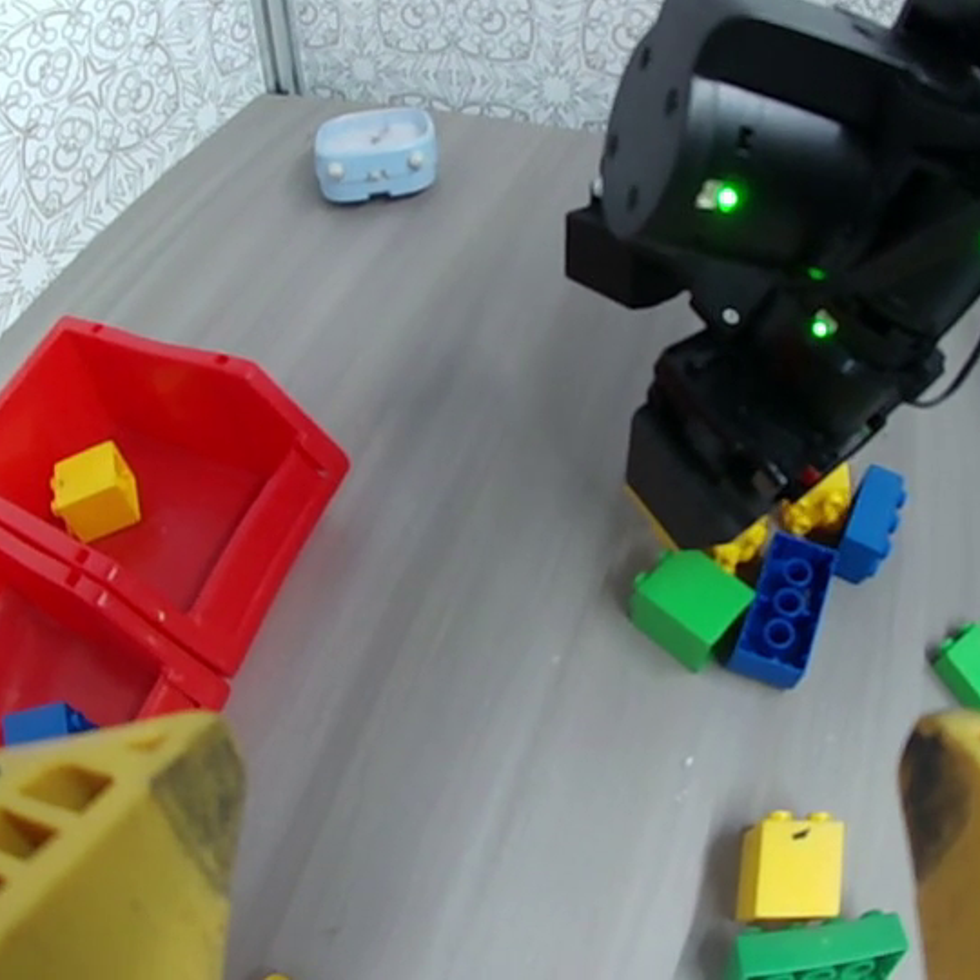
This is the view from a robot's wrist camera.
[request] Is the green lego at (x=690, y=597) inside a full-height crop that spans from the image's right edge to the gripper?
Options: no | yes
[reply] yes
[request] Scrolling through this picture from its upper end, which of the green brick at (x=866, y=948) or the small blue brick at (x=866, y=545) do you come across first?
Options: the green brick | the small blue brick
[reply] the small blue brick
[request] If a laser pointer's dot moved from the green brick at (x=866, y=948) to the green lego at (x=690, y=597) on a screen displaying this picture, would it travel left or right?
Options: right | left
[reply] left
[request] In a depth image where larger numbers mean farther from the camera, which would have the larger value, the green brick at (x=866, y=948) or the green lego at (x=690, y=597)?
Options: the green brick | the green lego
[reply] the green lego
[request] To separate the small blue brick at (x=866, y=545) from the gripper, is it good advice to move the small blue brick at (x=866, y=545) toward the camera image's left?
Options: no | yes
[reply] no
[request] If you set aside whichever of the green lego at (x=690, y=597) and the green brick at (x=866, y=948) is farther from the camera, is the green brick at (x=866, y=948) what remains?
Options: no | yes
[reply] yes
